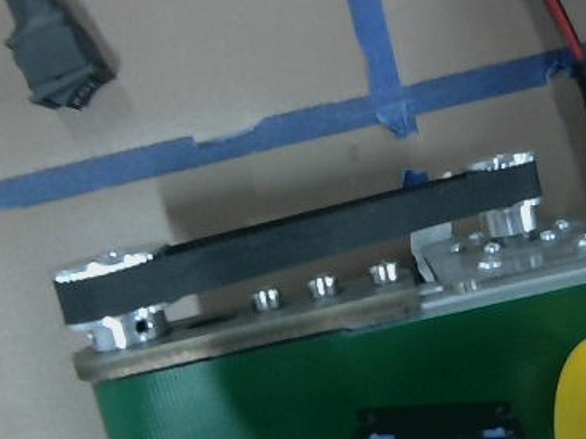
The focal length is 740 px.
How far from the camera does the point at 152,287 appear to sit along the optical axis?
17.3cm

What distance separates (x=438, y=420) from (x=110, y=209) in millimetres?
130

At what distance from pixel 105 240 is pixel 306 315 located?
0.319ft

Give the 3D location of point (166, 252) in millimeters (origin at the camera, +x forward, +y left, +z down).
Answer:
(179, 30, 8)

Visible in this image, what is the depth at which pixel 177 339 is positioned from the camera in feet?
0.56

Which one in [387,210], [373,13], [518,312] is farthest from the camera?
[373,13]

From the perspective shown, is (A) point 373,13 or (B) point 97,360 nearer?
(B) point 97,360

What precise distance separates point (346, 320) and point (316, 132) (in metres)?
0.08

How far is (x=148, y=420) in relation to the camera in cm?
17.1

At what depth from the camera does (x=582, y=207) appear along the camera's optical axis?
230 millimetres

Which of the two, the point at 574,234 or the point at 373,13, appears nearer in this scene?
the point at 574,234

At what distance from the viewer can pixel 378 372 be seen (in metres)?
0.17

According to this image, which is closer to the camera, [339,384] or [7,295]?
[339,384]

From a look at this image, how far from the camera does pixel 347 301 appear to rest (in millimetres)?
170

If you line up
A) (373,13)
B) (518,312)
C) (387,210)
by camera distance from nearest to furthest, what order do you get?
1. (518,312)
2. (387,210)
3. (373,13)

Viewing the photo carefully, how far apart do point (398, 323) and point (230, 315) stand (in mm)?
41

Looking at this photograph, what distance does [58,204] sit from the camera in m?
0.24

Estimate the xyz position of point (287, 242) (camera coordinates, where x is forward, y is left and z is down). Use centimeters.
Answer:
(17.9, 0.1, 0.6)

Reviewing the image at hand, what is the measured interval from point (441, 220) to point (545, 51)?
3.07 inches

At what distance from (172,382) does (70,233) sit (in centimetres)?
9.1

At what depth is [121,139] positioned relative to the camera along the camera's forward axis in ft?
0.78

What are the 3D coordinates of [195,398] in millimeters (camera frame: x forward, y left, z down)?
(170, 22, 41)

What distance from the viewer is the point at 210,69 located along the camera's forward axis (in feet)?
0.77
